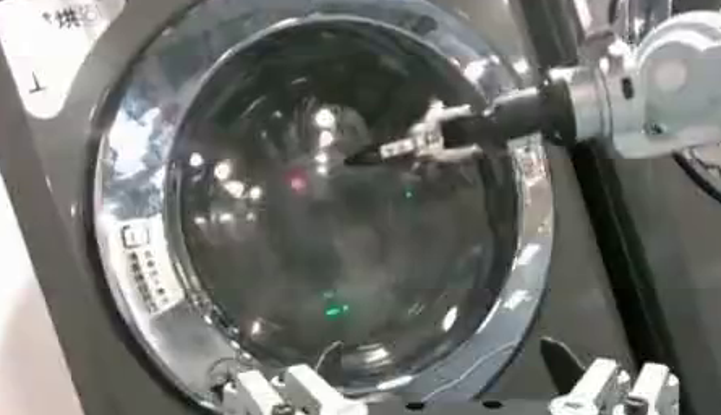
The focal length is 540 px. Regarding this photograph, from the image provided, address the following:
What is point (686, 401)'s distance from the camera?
704mm

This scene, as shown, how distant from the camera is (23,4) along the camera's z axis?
1.964ft

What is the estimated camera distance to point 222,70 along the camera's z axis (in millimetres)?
634

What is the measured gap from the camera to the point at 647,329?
0.730 m

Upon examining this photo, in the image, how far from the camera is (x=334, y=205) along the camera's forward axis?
0.682 m

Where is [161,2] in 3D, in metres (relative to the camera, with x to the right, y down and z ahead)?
(-0.220, -0.228, 0.629)

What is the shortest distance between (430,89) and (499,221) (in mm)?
198

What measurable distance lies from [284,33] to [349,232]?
0.827 ft

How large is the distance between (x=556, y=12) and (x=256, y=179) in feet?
1.741

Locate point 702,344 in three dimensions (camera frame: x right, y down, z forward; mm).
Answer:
(483, 194, 700)

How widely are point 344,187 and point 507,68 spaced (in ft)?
0.968

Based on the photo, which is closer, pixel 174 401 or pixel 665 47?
pixel 665 47

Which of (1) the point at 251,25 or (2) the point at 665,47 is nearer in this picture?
(2) the point at 665,47

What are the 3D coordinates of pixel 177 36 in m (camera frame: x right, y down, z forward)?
(-0.198, -0.186, 0.614)

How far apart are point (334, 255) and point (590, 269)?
37.4 centimetres

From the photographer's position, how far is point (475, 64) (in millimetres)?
721

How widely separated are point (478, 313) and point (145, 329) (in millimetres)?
381

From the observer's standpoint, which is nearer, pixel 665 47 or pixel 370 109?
pixel 665 47

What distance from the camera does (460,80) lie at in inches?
27.93

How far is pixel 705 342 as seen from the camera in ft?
2.294

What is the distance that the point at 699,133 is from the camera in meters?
0.398
